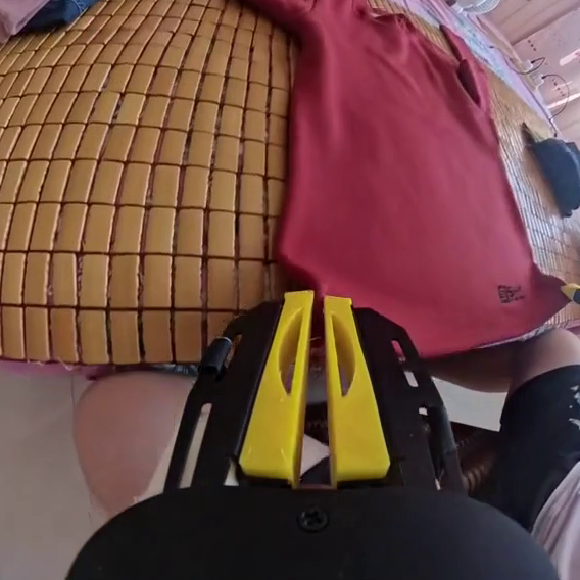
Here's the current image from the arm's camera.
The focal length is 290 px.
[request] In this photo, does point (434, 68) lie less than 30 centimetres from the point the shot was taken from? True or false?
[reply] False
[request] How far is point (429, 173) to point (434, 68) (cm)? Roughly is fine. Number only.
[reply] 26
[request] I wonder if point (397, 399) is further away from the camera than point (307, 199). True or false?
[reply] False
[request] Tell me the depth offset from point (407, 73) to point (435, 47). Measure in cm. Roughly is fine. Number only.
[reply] 7
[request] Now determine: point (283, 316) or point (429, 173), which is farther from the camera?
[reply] point (429, 173)
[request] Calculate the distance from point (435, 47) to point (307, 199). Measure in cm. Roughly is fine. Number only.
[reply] 51
